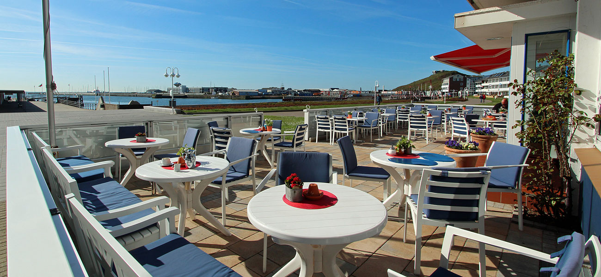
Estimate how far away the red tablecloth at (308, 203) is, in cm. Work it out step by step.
Edges: (285, 203), (336, 196)
True span ≈ 31.5 cm
Span in the image = √((336 - 285)² + (203 - 196)²) = 51 px
Focal length ≈ 310 px
Distance = focal length × true span / span in the image = 310 × 31.5 / 51 = 191.5 cm
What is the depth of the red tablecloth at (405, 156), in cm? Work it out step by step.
Edges: (385, 155), (419, 156)
True span ≈ 34.8 cm
Span in the image = √((419 - 385)² + (156 - 155)²) = 34 px
Distance = focal length × true span / span in the image = 310 × 34.8 / 34 = 317.3 cm
